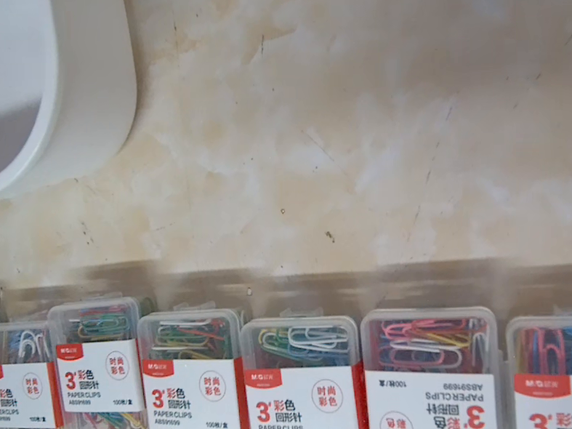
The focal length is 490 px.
- What is the direct line distance between the surface at x=419, y=52 and the surface at x=499, y=377? I need it in millimetres.
- I'd say 126 millimeters.
- Which is closest to the camera between the surface at x=419, y=52 and the surface at x=204, y=275?
- That's the surface at x=419, y=52.
- What depth would a depth sensor at the camera report for the surface at x=104, y=166? I need it in millimetres.
- I'd say 270 millimeters.
- Depth of the surface at x=499, y=377 from the viewer? I need it in millimetres.
- 181 millimeters from the camera.
